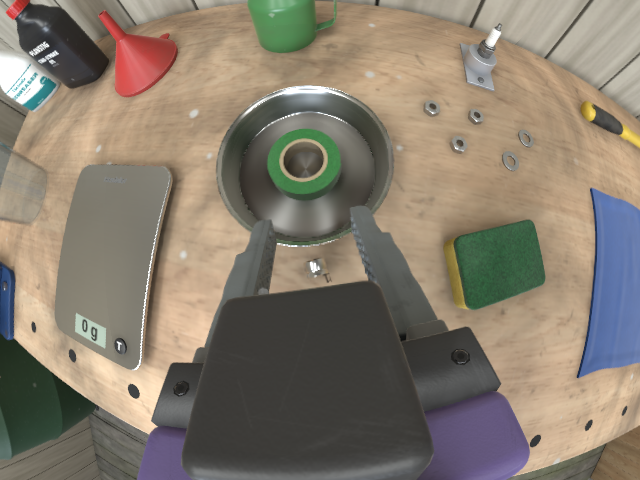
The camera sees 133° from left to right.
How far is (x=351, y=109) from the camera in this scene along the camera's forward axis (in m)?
0.23

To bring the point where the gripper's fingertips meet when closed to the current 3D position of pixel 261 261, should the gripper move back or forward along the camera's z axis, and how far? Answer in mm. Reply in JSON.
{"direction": "back", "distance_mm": 44}

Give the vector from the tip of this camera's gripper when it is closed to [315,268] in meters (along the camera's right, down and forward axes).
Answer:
(0.001, 0.032, 0.053)

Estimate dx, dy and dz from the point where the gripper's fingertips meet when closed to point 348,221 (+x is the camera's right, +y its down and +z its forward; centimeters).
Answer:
(2.9, -0.7, 6.8)

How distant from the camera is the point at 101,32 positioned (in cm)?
32.5

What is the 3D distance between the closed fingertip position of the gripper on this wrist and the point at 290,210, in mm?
77

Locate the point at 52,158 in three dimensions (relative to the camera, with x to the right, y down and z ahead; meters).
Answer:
(-0.447, -0.136, 0.290)

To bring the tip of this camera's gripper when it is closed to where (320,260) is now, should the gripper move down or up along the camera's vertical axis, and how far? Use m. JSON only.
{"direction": "down", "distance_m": 0.026}

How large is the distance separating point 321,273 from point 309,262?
1.3 cm

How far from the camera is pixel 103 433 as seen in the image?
1.02 m

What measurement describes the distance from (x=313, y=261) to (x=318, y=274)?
0.01 meters

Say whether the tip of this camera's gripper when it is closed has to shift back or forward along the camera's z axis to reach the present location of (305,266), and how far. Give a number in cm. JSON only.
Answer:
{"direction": "forward", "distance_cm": 5.7}

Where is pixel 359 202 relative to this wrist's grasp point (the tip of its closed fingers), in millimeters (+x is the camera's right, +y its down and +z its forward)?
(39, -24, 70)

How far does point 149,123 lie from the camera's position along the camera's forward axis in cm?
28.0

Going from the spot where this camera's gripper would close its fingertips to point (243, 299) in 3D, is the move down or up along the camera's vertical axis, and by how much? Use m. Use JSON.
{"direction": "down", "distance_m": 0.020}

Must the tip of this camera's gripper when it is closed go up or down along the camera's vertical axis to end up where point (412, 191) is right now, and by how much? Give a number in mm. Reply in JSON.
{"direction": "up", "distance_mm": 37}

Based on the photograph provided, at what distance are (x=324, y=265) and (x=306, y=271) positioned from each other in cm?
1.6

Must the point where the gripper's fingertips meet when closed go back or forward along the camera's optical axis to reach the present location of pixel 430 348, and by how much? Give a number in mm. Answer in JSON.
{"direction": "back", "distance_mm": 110}

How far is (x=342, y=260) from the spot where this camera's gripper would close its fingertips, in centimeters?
8.3

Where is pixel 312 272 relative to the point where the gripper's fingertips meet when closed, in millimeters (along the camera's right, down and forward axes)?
(-1, 35, 54)
